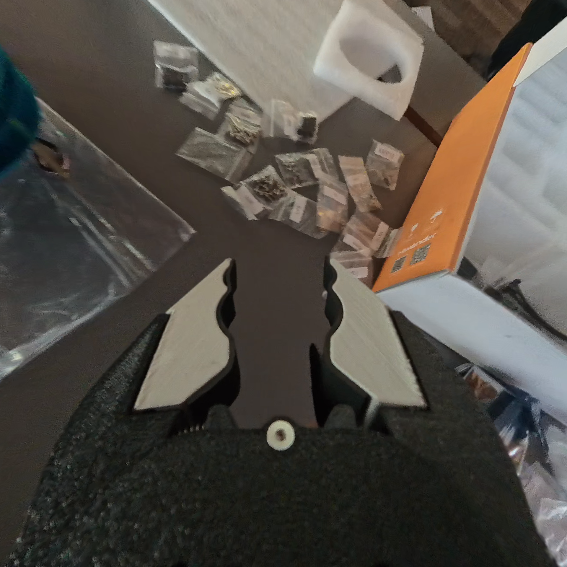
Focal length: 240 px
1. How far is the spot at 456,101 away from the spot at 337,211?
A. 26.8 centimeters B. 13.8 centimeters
A
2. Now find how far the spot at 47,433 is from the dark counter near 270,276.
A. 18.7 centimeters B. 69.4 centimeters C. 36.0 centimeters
A
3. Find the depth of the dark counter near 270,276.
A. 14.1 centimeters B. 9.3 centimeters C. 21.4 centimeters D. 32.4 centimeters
C
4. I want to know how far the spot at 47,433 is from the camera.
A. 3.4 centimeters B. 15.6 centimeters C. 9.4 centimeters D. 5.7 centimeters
B
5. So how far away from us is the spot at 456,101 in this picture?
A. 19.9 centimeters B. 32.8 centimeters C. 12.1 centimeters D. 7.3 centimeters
B
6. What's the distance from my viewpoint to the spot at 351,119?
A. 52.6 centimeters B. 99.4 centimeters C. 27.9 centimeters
C
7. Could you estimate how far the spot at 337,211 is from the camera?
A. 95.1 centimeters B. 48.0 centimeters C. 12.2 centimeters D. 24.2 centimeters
D
